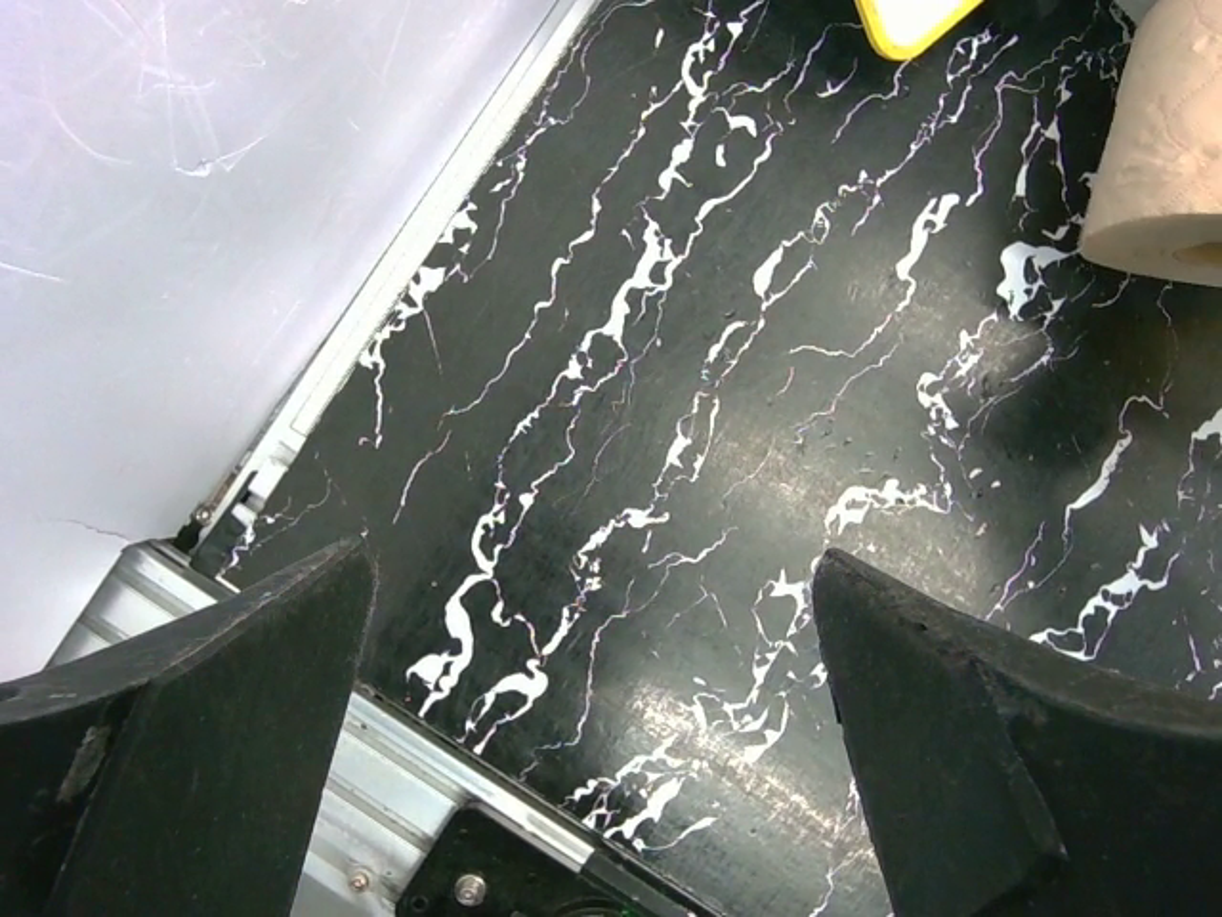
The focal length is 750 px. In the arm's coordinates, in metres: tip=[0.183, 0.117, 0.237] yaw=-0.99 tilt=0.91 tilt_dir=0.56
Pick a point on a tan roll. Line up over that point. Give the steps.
Tan roll: at (1156, 199)
Where the gripper would land: (586, 520)
Offset right in the picture: about 0.238 m
Offset up in the picture: about 0.137 m
Picture right, in the arm's axes = (cos(yaw), sin(yaw)) = (cos(-0.99), sin(-0.99)) = (0.549, -0.836)
Picture up, in the arm's axes = (-sin(yaw), cos(yaw)) = (0.836, 0.549)
Move = offset right * picture right + offset up * picture up = 0.238 * (0.549, -0.836) + 0.137 * (0.836, 0.549) = (0.245, -0.124) m
New position = tip + move = (0.183, 0.117) + (0.245, -0.124) = (0.428, -0.007) m
Distance to move = sqrt(0.245^2 + (-0.124)^2) = 0.275 m
Lined up already (within 0.02 m)? 0.275 >= 0.02, so no
